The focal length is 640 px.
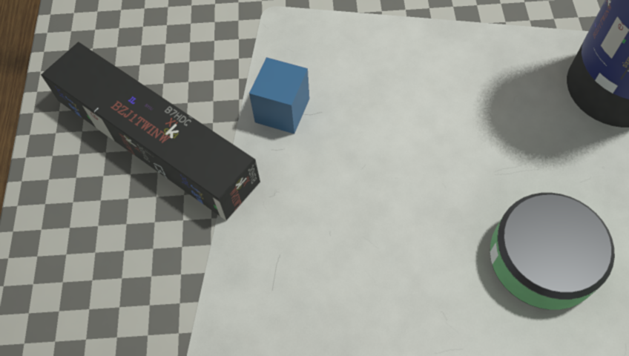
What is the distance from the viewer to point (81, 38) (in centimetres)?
62.1

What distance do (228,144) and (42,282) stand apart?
0.182 metres

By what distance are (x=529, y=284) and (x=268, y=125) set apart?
253 mm

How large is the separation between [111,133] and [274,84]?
147 mm

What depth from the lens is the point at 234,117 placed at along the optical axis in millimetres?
573

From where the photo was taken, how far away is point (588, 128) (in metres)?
0.557

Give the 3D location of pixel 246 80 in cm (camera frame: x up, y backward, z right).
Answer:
(9.0, -59.2, -6.3)

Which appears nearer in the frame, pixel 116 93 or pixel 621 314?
pixel 621 314

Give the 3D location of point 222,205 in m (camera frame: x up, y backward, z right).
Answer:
(-0.021, -0.500, -0.072)

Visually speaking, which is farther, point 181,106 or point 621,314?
point 181,106

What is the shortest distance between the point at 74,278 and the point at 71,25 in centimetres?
26.4

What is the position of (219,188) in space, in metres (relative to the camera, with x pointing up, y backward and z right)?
(-0.008, -0.494, -0.073)

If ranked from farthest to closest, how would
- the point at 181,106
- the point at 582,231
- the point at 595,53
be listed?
the point at 181,106 > the point at 595,53 > the point at 582,231

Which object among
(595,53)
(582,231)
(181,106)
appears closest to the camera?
(582,231)

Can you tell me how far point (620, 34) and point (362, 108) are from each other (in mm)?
213

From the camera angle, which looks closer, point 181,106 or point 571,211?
point 571,211

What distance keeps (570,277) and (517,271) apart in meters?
0.037

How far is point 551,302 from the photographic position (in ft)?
1.525

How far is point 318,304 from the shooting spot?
49.1 centimetres

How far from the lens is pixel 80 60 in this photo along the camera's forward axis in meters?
0.555

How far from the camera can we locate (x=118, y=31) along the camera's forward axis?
2.045 feet

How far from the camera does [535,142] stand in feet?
1.812

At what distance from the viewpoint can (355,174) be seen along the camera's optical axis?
542mm
